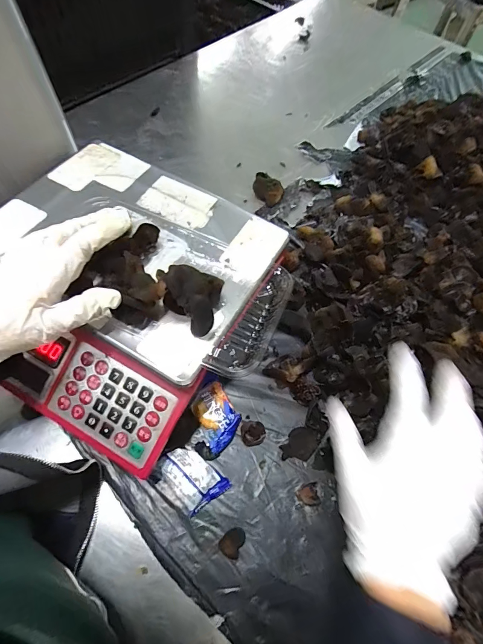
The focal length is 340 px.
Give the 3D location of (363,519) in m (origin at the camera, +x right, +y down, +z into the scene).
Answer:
(0.092, 0.148, 0.259)

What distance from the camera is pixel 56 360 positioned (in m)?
0.363

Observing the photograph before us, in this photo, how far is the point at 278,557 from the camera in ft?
1.122

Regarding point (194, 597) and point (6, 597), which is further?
point (194, 597)

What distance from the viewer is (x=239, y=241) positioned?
0.394 metres

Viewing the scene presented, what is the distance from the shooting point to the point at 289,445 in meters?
0.392

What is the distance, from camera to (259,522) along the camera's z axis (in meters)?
0.356

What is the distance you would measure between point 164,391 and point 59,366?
117mm

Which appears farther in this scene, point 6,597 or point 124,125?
point 124,125

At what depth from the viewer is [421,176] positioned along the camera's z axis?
573mm

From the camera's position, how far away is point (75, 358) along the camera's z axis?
0.355 meters

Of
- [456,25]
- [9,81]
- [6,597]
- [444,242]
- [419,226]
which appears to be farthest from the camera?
[456,25]

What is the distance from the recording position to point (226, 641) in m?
0.313

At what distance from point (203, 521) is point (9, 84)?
1.717 feet

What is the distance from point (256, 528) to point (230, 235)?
0.314 m

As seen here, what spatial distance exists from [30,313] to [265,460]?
27.5 cm

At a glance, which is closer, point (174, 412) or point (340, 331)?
point (174, 412)

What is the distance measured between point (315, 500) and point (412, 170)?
0.533m

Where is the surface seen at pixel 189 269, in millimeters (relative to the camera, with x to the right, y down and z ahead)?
(-48, -49, 320)

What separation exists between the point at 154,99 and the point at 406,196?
505 mm

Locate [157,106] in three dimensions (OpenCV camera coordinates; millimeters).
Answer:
(-161, -415, 665)

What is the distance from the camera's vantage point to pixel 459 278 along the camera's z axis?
1.392 feet

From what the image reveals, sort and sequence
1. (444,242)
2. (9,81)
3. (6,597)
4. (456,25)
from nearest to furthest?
1. (6,597)
2. (9,81)
3. (444,242)
4. (456,25)
